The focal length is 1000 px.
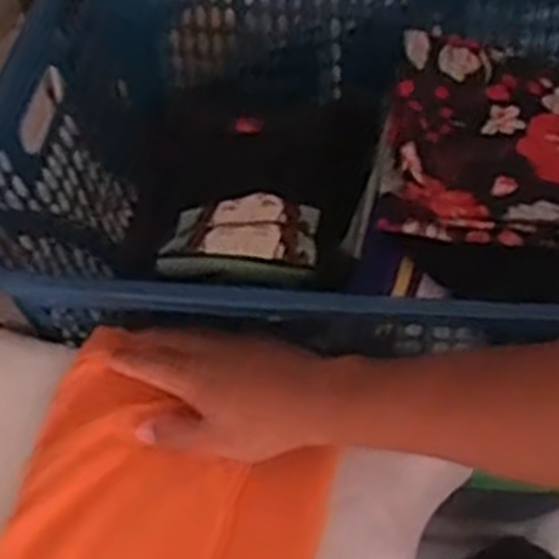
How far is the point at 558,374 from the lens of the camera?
54.5 cm

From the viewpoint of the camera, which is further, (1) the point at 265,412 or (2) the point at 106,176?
(2) the point at 106,176

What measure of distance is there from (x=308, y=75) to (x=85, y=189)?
0.260 meters

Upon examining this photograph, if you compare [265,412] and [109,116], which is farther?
[109,116]

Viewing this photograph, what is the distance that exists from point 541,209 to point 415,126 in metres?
0.147

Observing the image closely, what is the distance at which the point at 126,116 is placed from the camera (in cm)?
100.4

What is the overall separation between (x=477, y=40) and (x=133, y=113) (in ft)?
1.134

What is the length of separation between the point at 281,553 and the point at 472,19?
0.574 meters

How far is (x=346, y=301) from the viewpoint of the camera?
2.214ft

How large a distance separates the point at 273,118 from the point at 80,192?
8.74 inches

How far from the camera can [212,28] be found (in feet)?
3.335

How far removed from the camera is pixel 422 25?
0.981 m

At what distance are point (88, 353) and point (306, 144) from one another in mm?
411

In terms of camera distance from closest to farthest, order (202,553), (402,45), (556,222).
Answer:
(202,553), (556,222), (402,45)

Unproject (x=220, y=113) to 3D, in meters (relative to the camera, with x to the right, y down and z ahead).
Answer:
(-0.058, -0.169, 1.030)

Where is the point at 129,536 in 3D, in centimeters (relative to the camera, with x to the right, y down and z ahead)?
(-8.9, 15.6, 63.9)

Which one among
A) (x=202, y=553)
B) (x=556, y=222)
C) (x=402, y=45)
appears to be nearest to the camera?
(x=202, y=553)

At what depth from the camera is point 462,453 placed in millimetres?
579

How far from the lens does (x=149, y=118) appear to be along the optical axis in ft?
3.325

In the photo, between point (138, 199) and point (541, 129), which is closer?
point (541, 129)

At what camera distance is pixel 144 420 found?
69.4cm

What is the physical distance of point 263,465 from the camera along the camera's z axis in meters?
0.650

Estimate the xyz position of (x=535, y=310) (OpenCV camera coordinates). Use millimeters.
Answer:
(173, 21, 665)
